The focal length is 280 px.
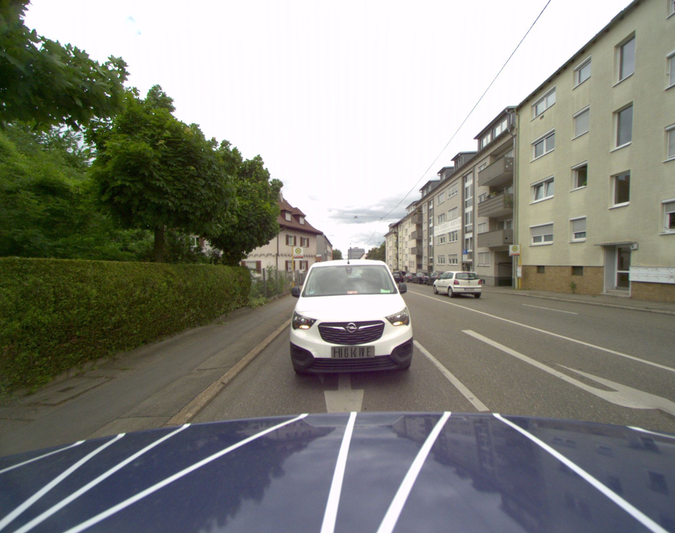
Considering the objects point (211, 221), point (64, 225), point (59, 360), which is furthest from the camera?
point (64, 225)

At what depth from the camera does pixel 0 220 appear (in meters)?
7.48

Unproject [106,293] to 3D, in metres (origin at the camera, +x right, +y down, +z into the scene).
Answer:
(-3.52, 0.42, 4.49)

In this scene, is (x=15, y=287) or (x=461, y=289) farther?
(x=461, y=289)

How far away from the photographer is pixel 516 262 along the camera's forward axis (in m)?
20.4

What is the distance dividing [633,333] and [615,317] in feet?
9.64

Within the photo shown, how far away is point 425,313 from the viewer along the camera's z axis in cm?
1006

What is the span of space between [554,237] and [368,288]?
17.0 meters

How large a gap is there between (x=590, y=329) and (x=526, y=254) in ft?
46.4

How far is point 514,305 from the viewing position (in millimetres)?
11969

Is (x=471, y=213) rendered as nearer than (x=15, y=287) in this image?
No

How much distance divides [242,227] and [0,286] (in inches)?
254

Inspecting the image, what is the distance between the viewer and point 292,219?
33353mm

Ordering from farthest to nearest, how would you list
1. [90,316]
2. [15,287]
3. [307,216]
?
[307,216] → [90,316] → [15,287]

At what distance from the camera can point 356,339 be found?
3400 mm

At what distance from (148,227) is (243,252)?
468cm

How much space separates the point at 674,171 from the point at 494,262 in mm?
13772

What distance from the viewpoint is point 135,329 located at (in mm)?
5048

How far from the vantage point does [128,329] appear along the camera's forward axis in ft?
16.0

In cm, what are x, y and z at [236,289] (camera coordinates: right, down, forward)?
(-332, 77, 947)

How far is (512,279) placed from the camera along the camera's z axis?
76.3 feet

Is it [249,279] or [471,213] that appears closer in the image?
[249,279]

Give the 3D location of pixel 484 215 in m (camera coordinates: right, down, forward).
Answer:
(12.80, -4.44, 23.38)
